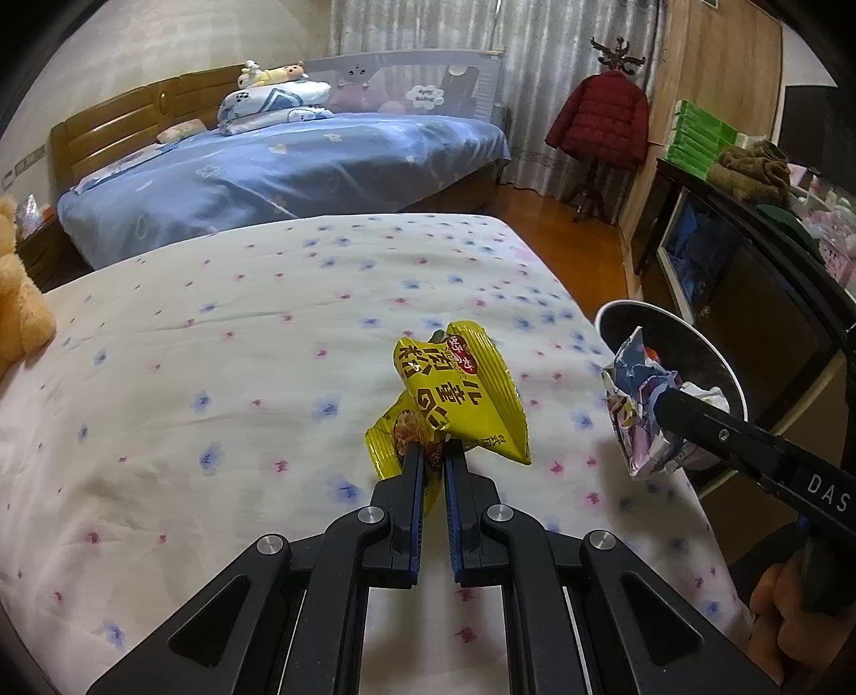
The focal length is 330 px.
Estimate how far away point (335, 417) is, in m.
0.166
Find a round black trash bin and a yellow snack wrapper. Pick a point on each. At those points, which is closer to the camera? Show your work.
Round black trash bin: at (685, 350), depth ≈ 32.2 cm
Yellow snack wrapper: at (459, 387), depth ≈ 11.4 cm
Depths: 11.4 < 32.2
Closer to the camera: yellow snack wrapper
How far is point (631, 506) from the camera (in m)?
0.142
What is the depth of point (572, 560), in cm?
6.4
